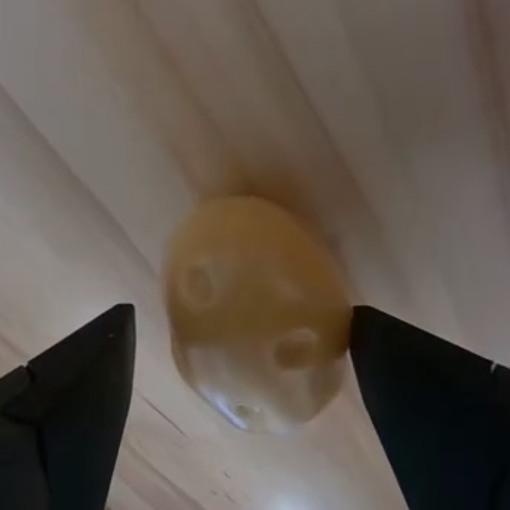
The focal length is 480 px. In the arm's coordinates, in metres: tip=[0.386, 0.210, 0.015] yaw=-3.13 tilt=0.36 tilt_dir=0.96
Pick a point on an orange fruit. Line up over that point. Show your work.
Orange fruit: pixel (254, 310)
Spot straight below the gripper: (249, 331)
Offset right in the image ~ 0.001 m
Offset up in the image ~ 0.014 m
Image right, in the arm's axes = (cos(yaw), sin(yaw)) = (cos(-3.13), sin(-3.13)) = (-1.000, -0.012)
Image up, in the arm's axes = (-sin(yaw), cos(yaw)) = (0.012, -1.000)
Move = offset right * image right + offset up * image up = 0.001 * (-1.000, -0.012) + 0.014 * (0.012, -1.000) = (-0.001, -0.014) m
New position = tip + move = (0.386, 0.210) + (-0.001, -0.014) = (0.385, 0.196) m
Length of the move = sqrt((-0.001)**2 + (-0.014)**2) = 0.014 m
Lined up before the move (within 0.02 m)? 0.014 < 0.02, so yes
